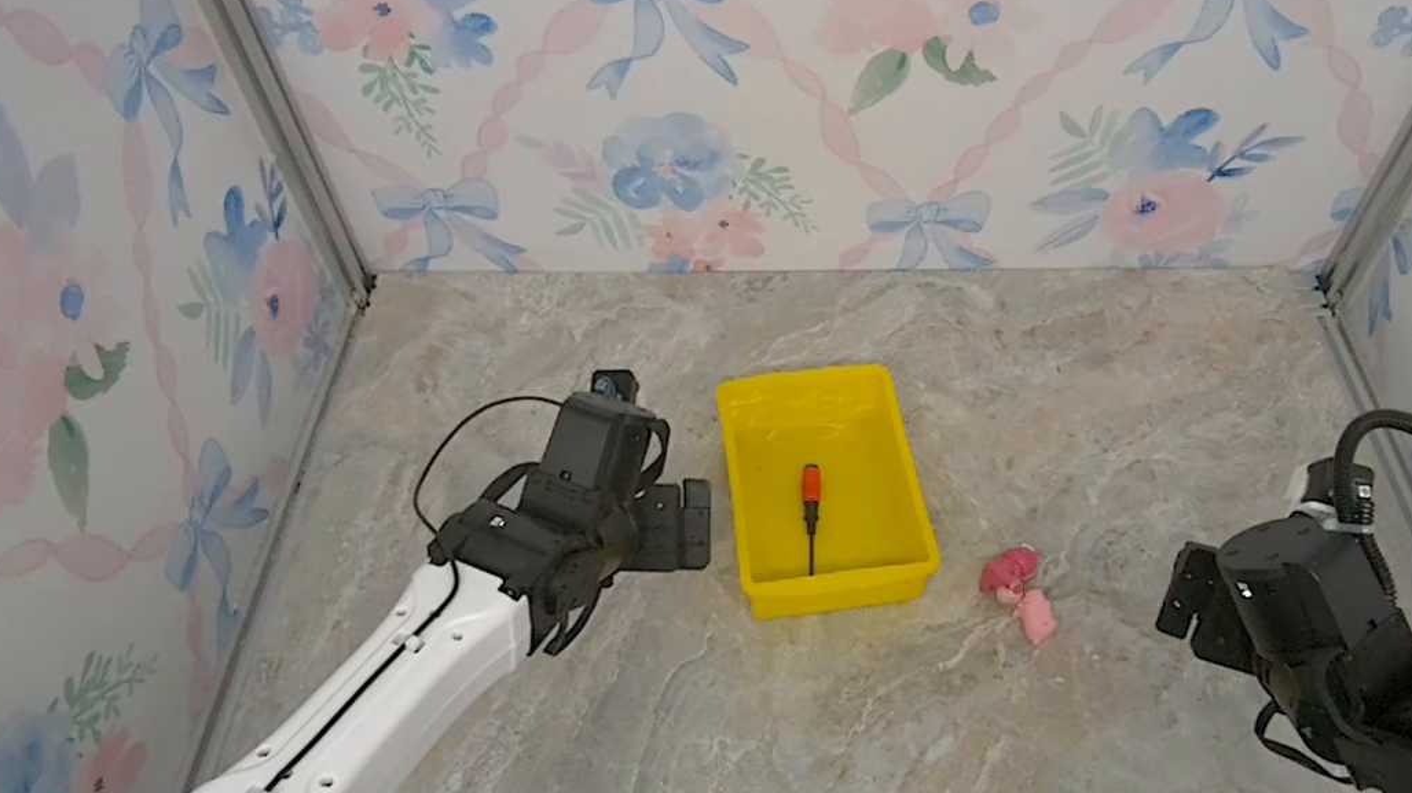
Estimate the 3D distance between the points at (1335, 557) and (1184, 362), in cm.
65.7
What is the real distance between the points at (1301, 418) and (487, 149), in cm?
92.6
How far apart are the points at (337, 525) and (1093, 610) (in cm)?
74.0
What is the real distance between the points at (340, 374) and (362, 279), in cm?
12.3
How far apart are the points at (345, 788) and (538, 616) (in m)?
0.14
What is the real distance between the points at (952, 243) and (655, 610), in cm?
56.8
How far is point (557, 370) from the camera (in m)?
1.14
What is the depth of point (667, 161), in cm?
114.0
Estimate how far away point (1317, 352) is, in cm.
115.6
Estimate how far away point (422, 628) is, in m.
0.52
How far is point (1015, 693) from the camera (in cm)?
90.9
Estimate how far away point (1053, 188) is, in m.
1.17
